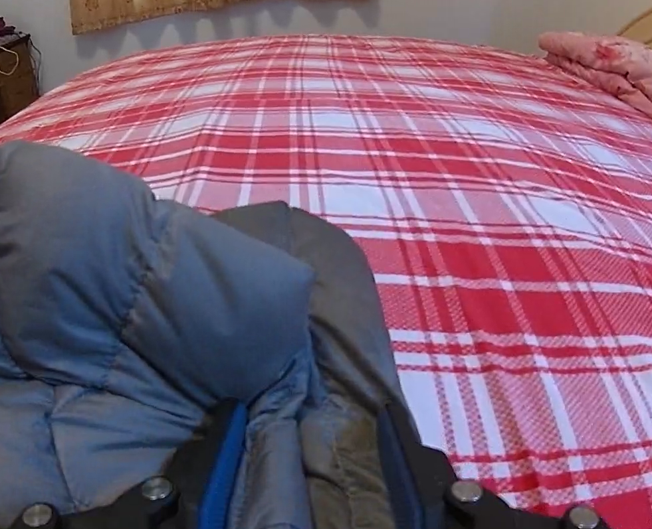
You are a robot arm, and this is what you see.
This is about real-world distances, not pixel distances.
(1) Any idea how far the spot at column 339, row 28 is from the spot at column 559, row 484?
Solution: 202.9 centimetres
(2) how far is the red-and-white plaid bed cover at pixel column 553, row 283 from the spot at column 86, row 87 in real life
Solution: 89.9 centimetres
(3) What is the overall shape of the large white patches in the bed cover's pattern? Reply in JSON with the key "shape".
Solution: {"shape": "rectangular"}
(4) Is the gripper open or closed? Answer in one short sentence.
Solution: The gripper is open, with some of the fabric between its jaws.
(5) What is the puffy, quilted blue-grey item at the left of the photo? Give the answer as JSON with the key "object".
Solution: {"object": "padded jacket or similar quilted fabric item"}
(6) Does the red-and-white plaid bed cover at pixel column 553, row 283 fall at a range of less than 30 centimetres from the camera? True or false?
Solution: True
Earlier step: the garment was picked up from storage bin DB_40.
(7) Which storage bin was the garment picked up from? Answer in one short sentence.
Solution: The garment was picked up from storage bin DB_40.
